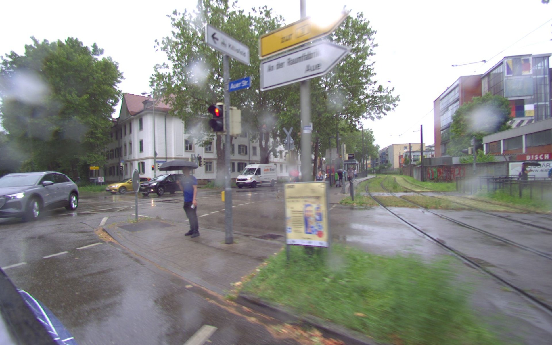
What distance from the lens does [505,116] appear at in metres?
40.5

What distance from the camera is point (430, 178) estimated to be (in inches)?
1205

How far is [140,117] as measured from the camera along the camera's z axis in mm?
39877

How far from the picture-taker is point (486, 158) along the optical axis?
23376mm

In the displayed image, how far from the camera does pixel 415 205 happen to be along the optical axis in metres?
11.8

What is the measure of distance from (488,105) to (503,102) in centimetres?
304

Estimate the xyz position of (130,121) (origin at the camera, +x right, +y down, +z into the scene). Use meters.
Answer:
(-20.87, -7.17, 42.31)

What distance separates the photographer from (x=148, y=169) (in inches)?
1492

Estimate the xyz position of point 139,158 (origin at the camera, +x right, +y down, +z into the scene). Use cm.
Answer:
(-1876, -183, 4051)

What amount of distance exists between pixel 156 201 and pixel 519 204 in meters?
16.5

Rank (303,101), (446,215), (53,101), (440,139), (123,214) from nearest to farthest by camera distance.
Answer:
(303,101) → (123,214) → (446,215) → (53,101) → (440,139)

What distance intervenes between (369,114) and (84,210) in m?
21.2

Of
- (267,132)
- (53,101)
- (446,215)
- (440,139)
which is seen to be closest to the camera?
(267,132)

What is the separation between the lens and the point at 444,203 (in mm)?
11499

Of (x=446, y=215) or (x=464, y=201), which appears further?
(x=464, y=201)

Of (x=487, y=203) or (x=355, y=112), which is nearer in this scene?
(x=487, y=203)

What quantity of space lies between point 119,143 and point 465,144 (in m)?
54.6

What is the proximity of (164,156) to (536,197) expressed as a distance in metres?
37.2

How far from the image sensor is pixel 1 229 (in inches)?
311

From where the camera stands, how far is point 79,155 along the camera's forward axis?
3865cm

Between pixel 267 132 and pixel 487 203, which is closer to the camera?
pixel 267 132

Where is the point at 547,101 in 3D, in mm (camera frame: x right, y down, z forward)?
(39976, -9941, 41557)

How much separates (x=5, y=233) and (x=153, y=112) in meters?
32.8
